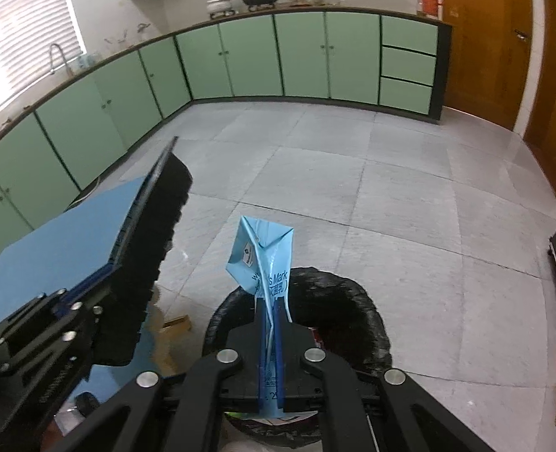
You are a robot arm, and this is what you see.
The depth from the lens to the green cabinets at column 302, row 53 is 1.53 m.
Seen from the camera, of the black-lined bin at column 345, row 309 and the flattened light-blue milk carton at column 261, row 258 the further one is the black-lined bin.
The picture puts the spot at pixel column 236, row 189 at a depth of 1.22 m.
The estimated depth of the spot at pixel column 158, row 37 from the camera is 1.54 m.
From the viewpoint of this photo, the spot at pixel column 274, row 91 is 1.86 m away.
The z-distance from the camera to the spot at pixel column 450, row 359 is 0.58 m.
